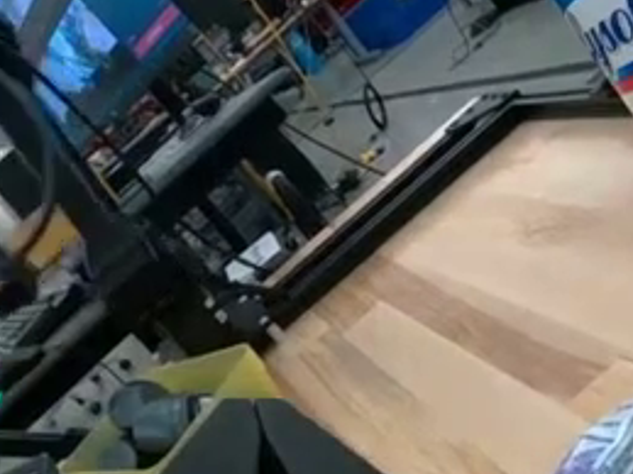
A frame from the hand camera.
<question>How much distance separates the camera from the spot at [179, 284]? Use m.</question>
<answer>0.74 m</answer>
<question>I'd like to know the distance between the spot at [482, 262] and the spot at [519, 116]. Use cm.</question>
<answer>25 cm</answer>
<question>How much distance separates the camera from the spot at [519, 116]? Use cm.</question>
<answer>82 cm</answer>
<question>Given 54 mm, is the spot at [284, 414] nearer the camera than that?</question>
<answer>no</answer>
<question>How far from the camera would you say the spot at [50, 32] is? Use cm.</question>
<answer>124 cm</answer>
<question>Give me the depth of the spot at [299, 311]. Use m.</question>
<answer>0.79 m</answer>
